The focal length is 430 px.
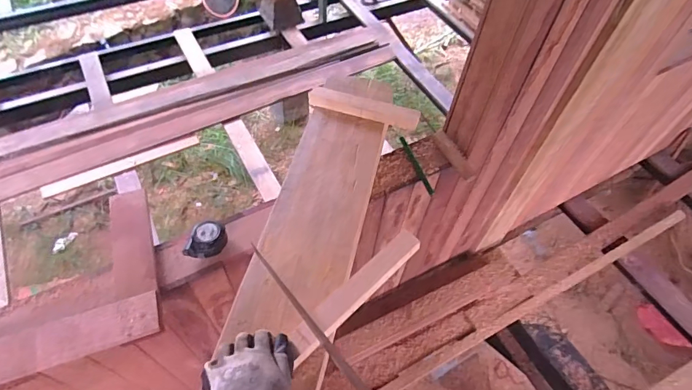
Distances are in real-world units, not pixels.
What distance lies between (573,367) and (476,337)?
0.277 meters

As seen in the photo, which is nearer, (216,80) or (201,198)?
(216,80)

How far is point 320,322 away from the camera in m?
0.563

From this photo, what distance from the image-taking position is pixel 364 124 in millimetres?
821

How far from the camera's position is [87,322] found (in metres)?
0.642

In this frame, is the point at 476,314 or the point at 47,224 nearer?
the point at 476,314

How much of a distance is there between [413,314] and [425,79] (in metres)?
1.321

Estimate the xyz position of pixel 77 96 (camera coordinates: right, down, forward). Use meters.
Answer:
(-1.550, -0.570, 2.467)

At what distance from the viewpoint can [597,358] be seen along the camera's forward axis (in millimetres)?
2066

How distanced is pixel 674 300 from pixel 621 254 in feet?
0.685

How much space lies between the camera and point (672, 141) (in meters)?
1.651

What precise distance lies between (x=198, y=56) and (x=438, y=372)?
6.218 feet

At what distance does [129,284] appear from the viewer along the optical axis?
68.4cm

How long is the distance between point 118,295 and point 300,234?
0.301m

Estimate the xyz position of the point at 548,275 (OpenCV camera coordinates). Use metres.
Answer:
(0.634, 0.251, 1.337)

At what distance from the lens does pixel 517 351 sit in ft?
4.539

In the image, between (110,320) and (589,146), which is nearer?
(110,320)

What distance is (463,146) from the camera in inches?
34.45

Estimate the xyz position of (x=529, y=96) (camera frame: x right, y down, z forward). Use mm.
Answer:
(348, -186, 809)

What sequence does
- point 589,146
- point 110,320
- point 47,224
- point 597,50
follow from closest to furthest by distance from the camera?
point 110,320 < point 597,50 < point 589,146 < point 47,224

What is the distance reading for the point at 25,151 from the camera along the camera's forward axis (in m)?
1.758

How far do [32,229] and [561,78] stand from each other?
2.575m

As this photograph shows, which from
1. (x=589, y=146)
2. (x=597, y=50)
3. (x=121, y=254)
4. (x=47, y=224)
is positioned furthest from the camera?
(x=47, y=224)
